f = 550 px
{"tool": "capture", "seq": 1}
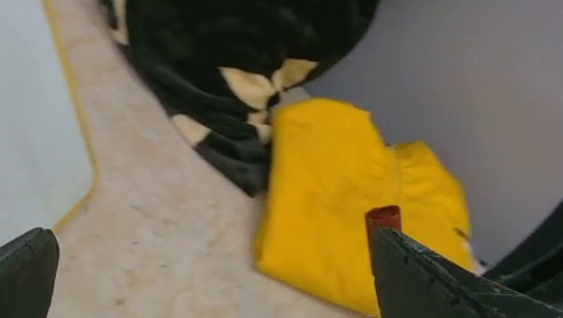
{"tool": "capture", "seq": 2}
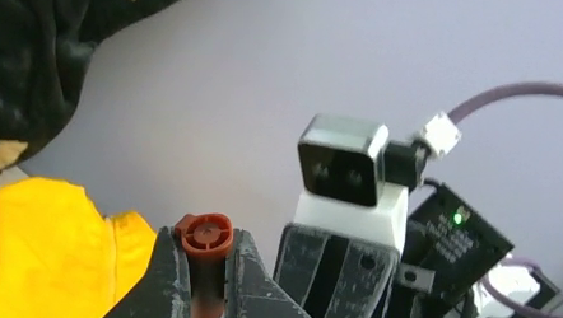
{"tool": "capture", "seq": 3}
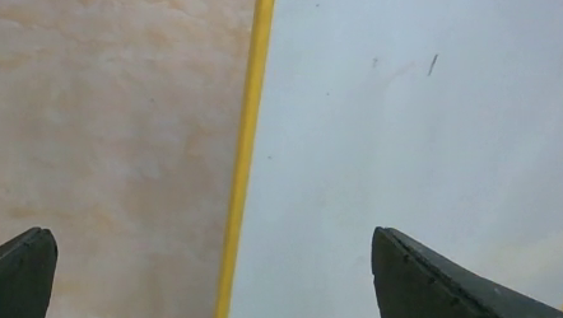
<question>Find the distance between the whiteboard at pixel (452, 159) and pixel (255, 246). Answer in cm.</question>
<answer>around 12.8 centimeters</answer>
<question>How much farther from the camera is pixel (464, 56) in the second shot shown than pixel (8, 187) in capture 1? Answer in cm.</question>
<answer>36.0 centimeters</answer>
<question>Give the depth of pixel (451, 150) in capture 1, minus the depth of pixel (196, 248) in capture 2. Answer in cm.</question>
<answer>68.0 centimeters</answer>
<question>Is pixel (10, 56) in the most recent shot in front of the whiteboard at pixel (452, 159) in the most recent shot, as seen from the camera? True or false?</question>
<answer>false</answer>
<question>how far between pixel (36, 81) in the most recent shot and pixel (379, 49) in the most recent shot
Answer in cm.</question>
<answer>around 28.2 centimeters</answer>
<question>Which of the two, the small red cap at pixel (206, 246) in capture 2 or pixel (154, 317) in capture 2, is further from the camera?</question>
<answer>the small red cap at pixel (206, 246) in capture 2</answer>
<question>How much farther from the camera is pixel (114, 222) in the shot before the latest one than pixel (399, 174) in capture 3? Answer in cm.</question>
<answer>45.0 centimeters</answer>
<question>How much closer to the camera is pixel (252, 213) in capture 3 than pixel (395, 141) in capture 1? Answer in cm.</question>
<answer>59.2 centimeters</answer>
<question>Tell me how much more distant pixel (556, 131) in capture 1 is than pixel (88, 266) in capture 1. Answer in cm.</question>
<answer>around 26.5 centimeters</answer>
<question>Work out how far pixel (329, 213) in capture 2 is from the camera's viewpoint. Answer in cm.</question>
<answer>around 29.3 centimeters</answer>
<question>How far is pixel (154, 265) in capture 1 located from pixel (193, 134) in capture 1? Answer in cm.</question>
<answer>around 18.7 centimeters</answer>
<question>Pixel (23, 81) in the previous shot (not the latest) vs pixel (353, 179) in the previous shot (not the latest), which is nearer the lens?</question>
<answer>pixel (353, 179) in the previous shot (not the latest)</answer>
